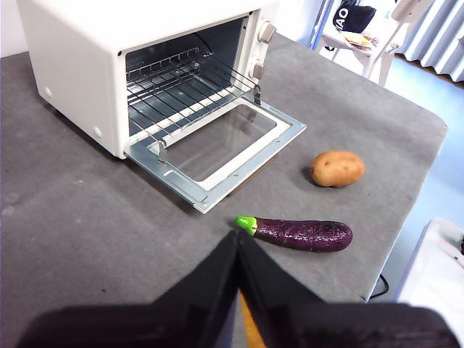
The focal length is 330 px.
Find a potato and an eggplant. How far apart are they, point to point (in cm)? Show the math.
Potato: pixel (336, 168), depth ≈ 54.3 cm
Eggplant: pixel (312, 235), depth ≈ 46.0 cm
Difference across the image ≈ 11.2 cm
Depth difference = 54.3 − 46.0 = 8.3 cm
Straight-line distance = √(difference across the image² + depth difference²) = √(11.2² + 8.3²) = 13.9 cm
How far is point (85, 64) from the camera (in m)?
0.413
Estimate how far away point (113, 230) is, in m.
0.440
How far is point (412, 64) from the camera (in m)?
3.022
